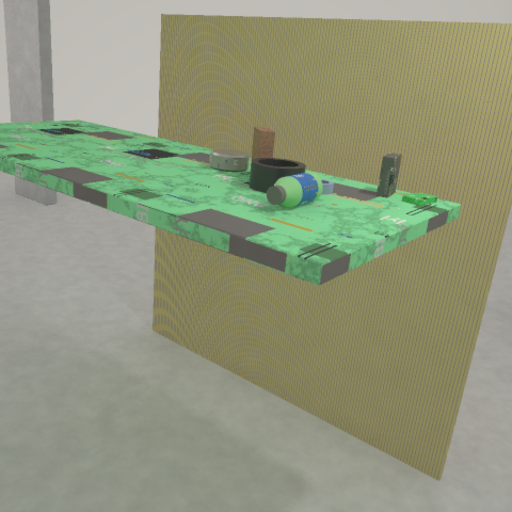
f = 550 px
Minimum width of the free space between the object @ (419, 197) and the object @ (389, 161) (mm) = 26 mm
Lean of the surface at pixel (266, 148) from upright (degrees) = 0 degrees
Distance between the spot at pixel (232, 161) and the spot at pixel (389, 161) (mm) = 320 mm
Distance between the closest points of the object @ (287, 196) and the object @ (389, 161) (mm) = 154 mm
